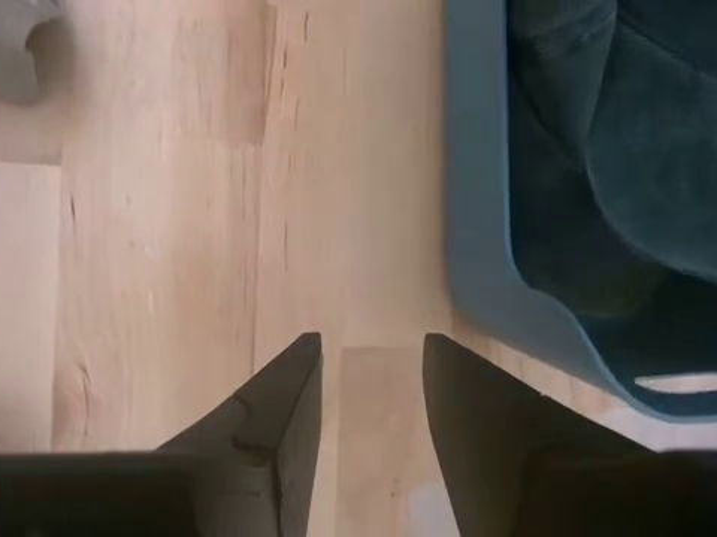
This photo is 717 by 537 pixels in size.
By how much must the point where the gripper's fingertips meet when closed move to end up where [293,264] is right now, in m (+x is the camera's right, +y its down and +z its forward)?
(-0.039, -0.021, 0.140)

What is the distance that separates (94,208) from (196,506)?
218 millimetres

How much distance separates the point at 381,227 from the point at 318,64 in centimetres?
9.2

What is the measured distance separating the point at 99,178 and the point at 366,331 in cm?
15.3

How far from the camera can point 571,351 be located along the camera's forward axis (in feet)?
0.618

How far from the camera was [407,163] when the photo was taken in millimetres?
272

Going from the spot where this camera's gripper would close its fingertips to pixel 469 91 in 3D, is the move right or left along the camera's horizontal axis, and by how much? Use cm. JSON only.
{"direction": "right", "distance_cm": 4.9}

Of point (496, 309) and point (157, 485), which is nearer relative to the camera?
point (157, 485)

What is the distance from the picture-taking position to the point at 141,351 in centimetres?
22.4

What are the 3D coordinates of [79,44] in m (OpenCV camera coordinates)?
(-0.128, -0.104, 0.215)

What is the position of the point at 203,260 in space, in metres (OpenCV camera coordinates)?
(-0.076, -0.004, 0.234)

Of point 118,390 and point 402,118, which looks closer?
point 118,390

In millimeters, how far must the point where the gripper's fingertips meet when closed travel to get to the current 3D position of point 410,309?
164

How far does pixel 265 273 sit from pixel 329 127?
0.085 meters

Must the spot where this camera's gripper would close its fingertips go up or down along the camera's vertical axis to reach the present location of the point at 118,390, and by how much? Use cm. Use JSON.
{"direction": "down", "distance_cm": 3.8}

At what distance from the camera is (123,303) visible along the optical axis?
222mm

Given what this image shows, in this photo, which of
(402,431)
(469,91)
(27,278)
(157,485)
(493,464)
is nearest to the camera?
(157,485)

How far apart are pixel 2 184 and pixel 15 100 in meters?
0.037

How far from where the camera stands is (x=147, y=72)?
22.5 cm

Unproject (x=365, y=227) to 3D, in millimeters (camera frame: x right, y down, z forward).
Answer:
(3, -22, 263)

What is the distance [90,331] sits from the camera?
217mm

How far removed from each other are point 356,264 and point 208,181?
0.087 meters

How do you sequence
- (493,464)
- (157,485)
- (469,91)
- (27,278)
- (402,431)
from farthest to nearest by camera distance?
(402,431) → (469,91) → (27,278) → (493,464) → (157,485)

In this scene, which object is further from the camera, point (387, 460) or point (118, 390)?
point (387, 460)

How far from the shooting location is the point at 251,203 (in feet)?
0.795

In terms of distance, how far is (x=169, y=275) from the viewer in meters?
0.229

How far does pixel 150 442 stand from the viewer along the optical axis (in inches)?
8.88
